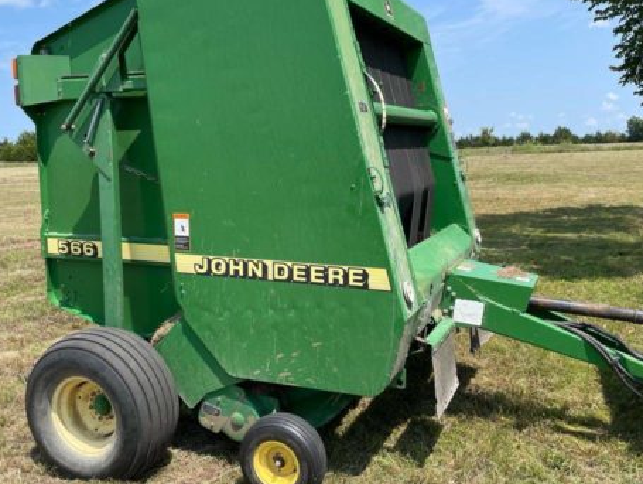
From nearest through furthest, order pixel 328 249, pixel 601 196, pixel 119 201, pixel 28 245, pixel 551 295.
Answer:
1. pixel 328 249
2. pixel 119 201
3. pixel 551 295
4. pixel 28 245
5. pixel 601 196

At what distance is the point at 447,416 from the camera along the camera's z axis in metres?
3.76

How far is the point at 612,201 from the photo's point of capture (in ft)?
51.3

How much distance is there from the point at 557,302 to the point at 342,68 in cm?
179

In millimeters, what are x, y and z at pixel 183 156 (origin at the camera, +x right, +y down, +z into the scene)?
(-618, -382, 2957)

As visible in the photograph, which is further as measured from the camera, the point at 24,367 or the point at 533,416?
the point at 24,367

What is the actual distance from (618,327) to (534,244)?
4.44 meters

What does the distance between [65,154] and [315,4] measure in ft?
5.89

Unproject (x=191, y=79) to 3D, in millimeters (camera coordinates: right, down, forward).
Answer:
(-568, -708, 2895)

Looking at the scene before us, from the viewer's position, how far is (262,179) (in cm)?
283

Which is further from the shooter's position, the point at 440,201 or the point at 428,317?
the point at 440,201

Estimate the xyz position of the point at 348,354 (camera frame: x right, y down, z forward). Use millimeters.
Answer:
(113, 471, 2798)

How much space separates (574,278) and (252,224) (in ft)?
17.2

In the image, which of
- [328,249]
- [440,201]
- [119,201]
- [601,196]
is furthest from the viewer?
[601,196]

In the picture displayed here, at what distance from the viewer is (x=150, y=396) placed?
298 centimetres

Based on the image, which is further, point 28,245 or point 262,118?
point 28,245

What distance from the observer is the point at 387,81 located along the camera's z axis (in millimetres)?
3860

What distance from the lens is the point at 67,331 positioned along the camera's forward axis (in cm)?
557

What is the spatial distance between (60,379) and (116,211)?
839 millimetres

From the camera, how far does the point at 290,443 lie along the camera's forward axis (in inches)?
110

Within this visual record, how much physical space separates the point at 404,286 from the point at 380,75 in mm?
1494

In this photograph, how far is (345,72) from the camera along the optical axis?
266 centimetres

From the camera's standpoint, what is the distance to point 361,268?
2722 mm
